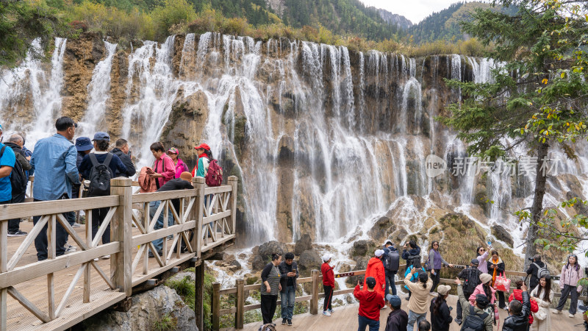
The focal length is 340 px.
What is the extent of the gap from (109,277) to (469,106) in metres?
12.1

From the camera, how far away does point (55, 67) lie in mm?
20672

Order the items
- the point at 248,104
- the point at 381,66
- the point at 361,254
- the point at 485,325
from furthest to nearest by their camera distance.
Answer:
the point at 381,66 > the point at 248,104 > the point at 361,254 > the point at 485,325

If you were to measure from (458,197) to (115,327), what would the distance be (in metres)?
24.2

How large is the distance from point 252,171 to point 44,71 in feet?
45.6

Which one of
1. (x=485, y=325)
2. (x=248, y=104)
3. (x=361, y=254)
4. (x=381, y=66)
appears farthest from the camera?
(x=381, y=66)

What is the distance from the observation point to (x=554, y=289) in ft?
47.1

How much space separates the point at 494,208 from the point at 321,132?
42.1ft

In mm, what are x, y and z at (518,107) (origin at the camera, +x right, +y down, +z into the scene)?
(7396, -1925, 11211)

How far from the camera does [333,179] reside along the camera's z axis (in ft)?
75.4

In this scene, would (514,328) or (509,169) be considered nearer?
(514,328)

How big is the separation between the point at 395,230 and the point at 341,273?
11.5 m

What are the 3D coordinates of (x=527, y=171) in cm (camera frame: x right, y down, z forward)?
(1579, 42, 2303)

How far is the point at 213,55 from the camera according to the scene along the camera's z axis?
906 inches

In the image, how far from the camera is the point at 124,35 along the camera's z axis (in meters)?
23.8

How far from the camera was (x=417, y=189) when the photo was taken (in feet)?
79.6

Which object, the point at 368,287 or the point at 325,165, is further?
the point at 325,165

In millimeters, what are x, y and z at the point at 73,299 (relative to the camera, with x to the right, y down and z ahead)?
(-2485, 1509, 3830)

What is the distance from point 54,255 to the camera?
3.23m

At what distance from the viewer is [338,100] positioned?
83.9 ft

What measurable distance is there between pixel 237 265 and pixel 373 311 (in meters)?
9.95

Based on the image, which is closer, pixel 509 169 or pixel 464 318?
pixel 464 318

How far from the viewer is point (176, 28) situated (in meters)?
24.7
